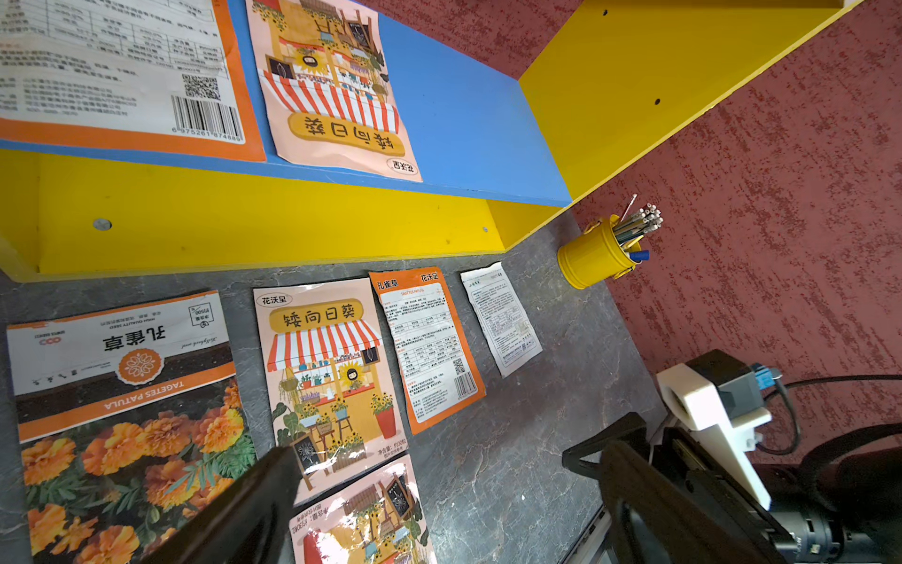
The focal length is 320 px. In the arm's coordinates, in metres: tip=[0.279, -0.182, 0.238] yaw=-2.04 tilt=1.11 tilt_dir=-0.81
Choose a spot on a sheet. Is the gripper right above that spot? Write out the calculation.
Sheet: pixel (336, 418)
Where the gripper would land: (290, 473)
Error right in the picture: about 0.030 m
Error up in the picture: about 0.042 m
Picture right, in the arm's axes = (cos(yaw), sin(yaw)) = (cos(-2.04), sin(-2.04)) = (-0.452, -0.892)
Picture up, in the arm's axes = (-sin(yaw), cos(yaw)) = (0.892, -0.452)
Move = error right * picture right + error up * picture up = 0.030 * (-0.452, -0.892) + 0.042 * (0.892, -0.452) = (0.024, -0.046) m
Target = tip + move = (0.279, -0.182) + (0.024, -0.046) = (0.303, -0.228) m
Distance to move = sqrt(0.024^2 + (-0.046)^2) = 0.052 m
Lined up (within 0.02 m)? 0.052 >= 0.02, so no
